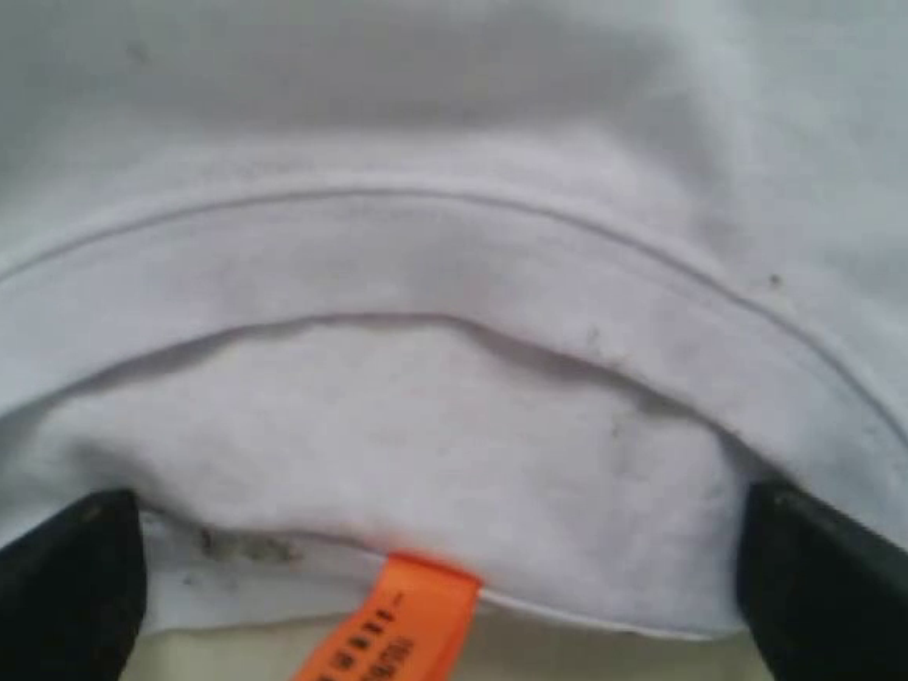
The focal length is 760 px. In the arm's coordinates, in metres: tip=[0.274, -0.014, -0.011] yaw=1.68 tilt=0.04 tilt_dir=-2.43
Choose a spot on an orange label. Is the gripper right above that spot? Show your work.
Orange label: pixel (361, 661)
Where the gripper would land: (446, 542)
Offset right in the picture ≈ -0.010 m
Offset up in the picture ≈ 0.004 m
Picture right, in the arm's axes = (cos(yaw), sin(yaw)) = (cos(1.68), sin(1.68)) = (-0.109, 0.994)
Picture up, in the arm's axes = (-sin(yaw), cos(yaw)) = (-0.994, -0.109)
Move = offset right * picture right + offset up * picture up = -0.010 * (-0.109, 0.994) + 0.004 * (-0.994, -0.109) = (-0.003, -0.010) m
Target = tip + move = (0.274, -0.014) + (-0.003, -0.010) = (0.271, -0.024) m
Length of the move = sqrt((-0.003)^2 + (-0.010)^2) = 0.010 m
Lined up (within 0.02 m)? 0.010 < 0.02, so yes
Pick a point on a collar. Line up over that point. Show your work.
Collar: pixel (408, 249)
Where the gripper would land: (446, 542)
Offset right in the picture ≈ -0.005 m
Offset up in the picture ≈ 0.045 m
Picture right, in the arm's axes = (cos(yaw), sin(yaw)) = (cos(1.68), sin(1.68)) = (-0.109, 0.994)
Picture up, in the arm's axes = (-sin(yaw), cos(yaw)) = (-0.994, -0.109)
Move = offset right * picture right + offset up * picture up = -0.005 * (-0.109, 0.994) + 0.045 * (-0.994, -0.109) = (-0.044, -0.010) m
Target = tip + move = (0.274, -0.014) + (-0.044, -0.010) = (0.230, -0.024) m
Length of the move = sqrt((-0.044)^2 + (-0.010)^2) = 0.045 m
Lined up before moving (within 0.02 m)? 0.045 >= 0.02, so no
